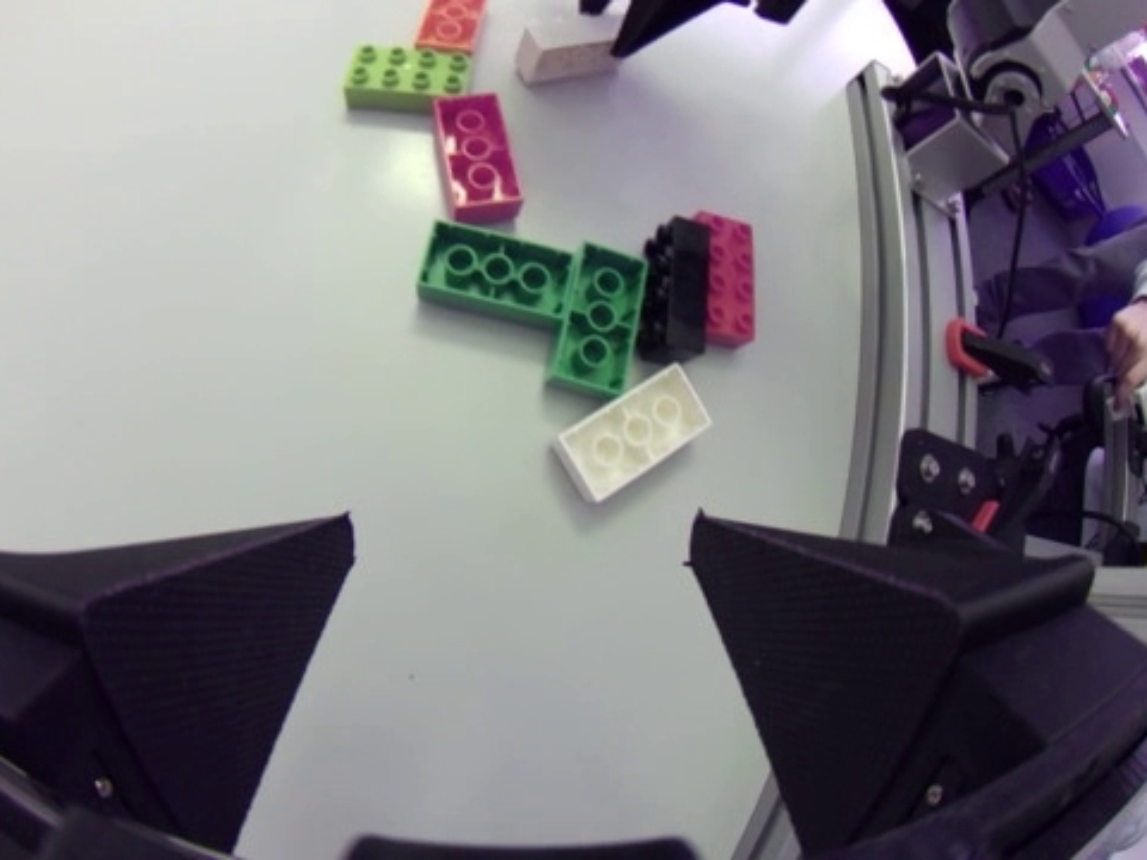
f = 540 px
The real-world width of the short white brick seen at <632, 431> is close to 3.3 cm.
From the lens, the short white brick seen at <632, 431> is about 22.6 cm away.
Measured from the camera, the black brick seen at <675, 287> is 22.6 cm away.
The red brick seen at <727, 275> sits 24.5 cm from the camera.
